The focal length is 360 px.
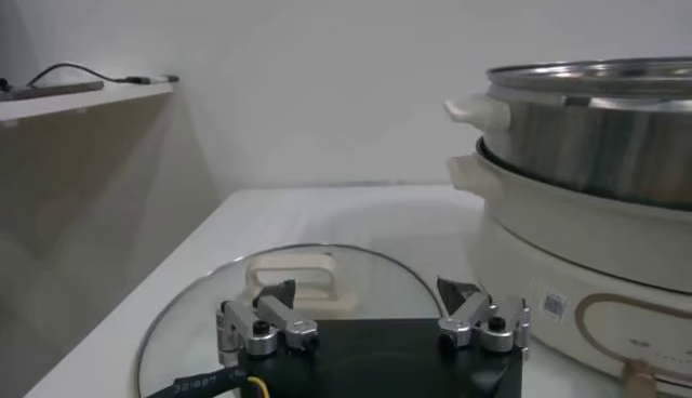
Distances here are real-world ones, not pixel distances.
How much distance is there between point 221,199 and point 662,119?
27.72 inches

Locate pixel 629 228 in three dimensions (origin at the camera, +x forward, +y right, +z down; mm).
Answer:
(225, 180, 17)

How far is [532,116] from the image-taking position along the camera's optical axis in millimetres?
260

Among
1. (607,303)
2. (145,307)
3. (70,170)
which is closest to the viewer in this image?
(607,303)

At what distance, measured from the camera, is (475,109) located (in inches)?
11.63

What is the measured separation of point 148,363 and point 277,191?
41.7cm

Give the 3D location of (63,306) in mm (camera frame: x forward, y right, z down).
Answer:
(890, -725, 264)

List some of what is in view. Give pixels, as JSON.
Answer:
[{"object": "lid handle", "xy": [294, 276]}]

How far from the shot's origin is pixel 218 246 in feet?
1.656

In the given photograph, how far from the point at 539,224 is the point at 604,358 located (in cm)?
10.8

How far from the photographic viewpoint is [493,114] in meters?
0.289

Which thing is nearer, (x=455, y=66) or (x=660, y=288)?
(x=660, y=288)

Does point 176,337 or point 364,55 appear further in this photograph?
point 364,55

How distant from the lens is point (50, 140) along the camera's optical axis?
71.6cm

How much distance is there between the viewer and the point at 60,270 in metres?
0.846

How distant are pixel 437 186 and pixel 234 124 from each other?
0.406 m

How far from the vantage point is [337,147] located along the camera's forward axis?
0.685m

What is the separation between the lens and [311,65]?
63.1cm
